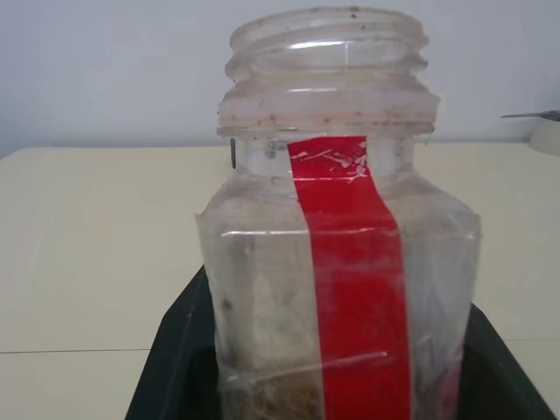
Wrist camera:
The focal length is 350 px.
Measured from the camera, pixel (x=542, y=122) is 51.2cm away.
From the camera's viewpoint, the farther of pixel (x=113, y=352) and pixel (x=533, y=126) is pixel (x=533, y=126).
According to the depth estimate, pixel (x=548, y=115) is 53.8cm from the camera.
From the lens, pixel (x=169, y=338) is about 6.3cm away.
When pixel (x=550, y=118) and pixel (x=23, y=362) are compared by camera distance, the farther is pixel (x=550, y=118).
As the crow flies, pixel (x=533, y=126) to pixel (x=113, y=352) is 66.0cm.
